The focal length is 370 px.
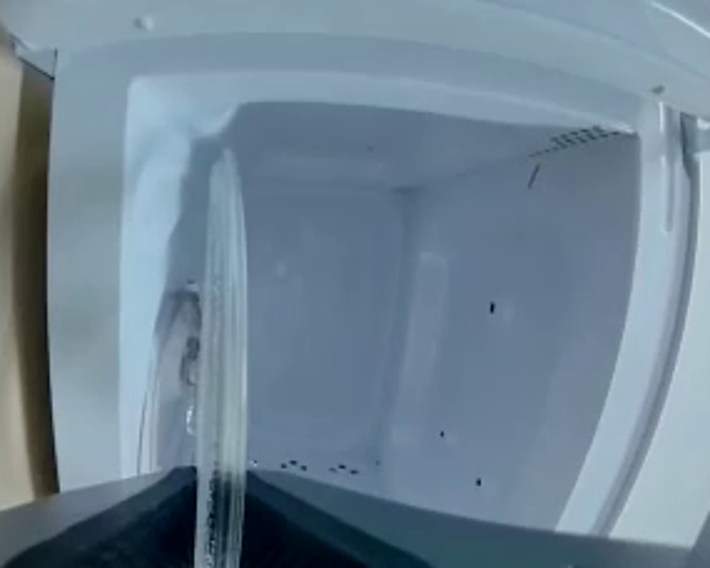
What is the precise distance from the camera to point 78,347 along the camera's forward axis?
0.331 ft

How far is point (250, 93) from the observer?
118 mm

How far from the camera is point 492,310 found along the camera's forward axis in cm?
26.3

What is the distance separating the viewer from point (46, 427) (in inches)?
4.57

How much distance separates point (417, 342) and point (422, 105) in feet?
0.84

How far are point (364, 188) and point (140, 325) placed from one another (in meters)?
0.26

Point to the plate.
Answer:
(220, 379)

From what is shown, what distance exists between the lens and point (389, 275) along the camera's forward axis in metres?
0.37

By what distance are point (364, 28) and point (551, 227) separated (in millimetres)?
151

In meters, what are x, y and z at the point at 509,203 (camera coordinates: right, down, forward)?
(0.094, -0.047, 0.235)

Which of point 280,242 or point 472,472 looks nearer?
point 472,472

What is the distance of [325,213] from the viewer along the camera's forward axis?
0.35 m

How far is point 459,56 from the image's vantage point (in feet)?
0.34

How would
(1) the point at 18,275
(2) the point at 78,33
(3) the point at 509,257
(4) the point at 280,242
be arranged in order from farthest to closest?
1. (4) the point at 280,242
2. (3) the point at 509,257
3. (1) the point at 18,275
4. (2) the point at 78,33

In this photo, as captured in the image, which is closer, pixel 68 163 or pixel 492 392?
pixel 68 163

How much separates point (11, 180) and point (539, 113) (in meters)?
0.19

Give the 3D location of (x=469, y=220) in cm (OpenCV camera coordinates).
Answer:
(8.3, -4.5, 28.5)

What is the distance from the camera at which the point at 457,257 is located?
0.31 metres
